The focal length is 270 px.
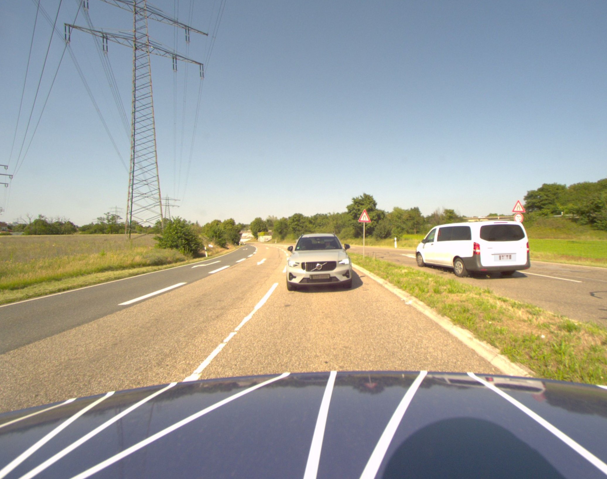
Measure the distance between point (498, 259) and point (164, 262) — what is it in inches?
836

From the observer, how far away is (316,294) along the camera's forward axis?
25.0 ft

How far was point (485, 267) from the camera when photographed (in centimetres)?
698

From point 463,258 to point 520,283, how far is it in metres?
1.77

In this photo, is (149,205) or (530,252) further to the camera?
(149,205)

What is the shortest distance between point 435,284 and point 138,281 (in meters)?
12.1

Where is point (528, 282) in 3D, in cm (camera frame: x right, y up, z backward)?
(680, -128, -726)

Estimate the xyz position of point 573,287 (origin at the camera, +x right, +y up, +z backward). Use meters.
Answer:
(7.62, -1.35, -6.65)

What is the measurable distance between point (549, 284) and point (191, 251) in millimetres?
28325

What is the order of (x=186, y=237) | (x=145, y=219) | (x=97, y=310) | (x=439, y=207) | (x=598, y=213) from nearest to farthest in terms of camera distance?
(x=97, y=310) < (x=186, y=237) < (x=598, y=213) < (x=145, y=219) < (x=439, y=207)

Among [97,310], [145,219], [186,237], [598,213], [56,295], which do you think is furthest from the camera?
[145,219]

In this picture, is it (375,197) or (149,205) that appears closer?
(375,197)

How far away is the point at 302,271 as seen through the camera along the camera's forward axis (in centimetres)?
695

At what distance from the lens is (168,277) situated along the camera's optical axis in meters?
13.2

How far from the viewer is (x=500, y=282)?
307 inches

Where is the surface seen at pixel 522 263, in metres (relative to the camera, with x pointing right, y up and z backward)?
(5.84, -0.63, -6.45)

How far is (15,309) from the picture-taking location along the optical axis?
8.09 m

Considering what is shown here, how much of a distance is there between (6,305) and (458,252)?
1341cm

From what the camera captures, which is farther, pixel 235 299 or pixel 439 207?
pixel 439 207

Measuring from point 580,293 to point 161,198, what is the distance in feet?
213

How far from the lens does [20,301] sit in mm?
8939

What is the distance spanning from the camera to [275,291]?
8.41m

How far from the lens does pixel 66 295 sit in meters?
9.86
